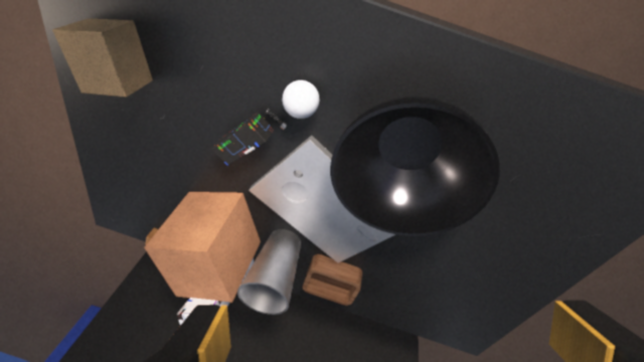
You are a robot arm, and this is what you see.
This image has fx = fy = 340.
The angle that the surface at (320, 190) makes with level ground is 0 degrees.
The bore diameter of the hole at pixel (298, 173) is 1.3 cm.
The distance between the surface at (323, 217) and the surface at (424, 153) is 16.9 cm.
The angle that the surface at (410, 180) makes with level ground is 38 degrees.
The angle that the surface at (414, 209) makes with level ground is 60 degrees.
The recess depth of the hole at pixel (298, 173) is 0.8 cm.
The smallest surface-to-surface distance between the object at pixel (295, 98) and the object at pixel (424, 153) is 4.3 cm.
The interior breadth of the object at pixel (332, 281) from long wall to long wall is 5.3 cm.
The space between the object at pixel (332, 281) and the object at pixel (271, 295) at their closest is 2.4 cm.
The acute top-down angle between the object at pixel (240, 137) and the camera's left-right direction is 37 degrees.
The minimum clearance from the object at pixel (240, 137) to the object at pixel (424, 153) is 9.0 cm.
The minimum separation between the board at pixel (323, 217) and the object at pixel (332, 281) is 0.8 cm.
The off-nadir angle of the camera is 39 degrees.
